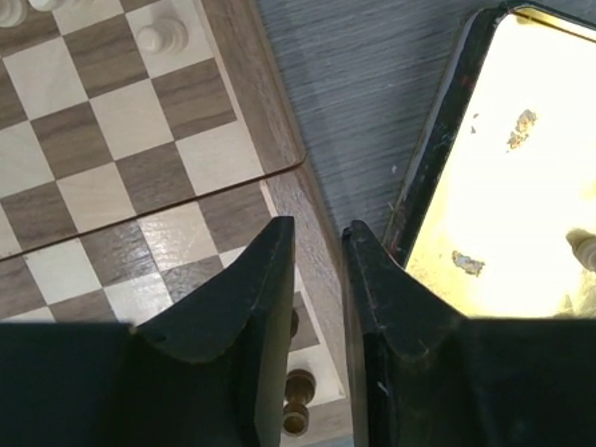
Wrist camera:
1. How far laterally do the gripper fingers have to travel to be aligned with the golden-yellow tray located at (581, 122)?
12.5 cm to the right
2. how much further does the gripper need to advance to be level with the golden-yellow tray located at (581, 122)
about 10.9 cm
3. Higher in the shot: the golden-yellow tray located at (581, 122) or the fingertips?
the golden-yellow tray located at (581, 122)
